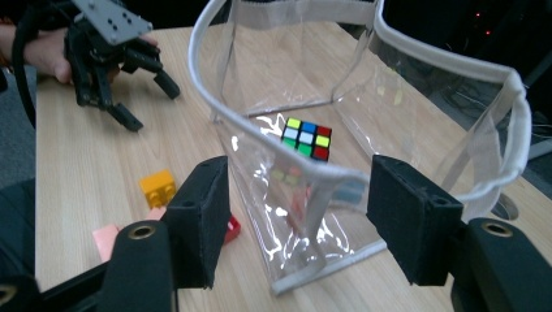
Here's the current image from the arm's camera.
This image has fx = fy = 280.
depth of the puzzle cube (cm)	32.4
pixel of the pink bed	can't see any pink bed
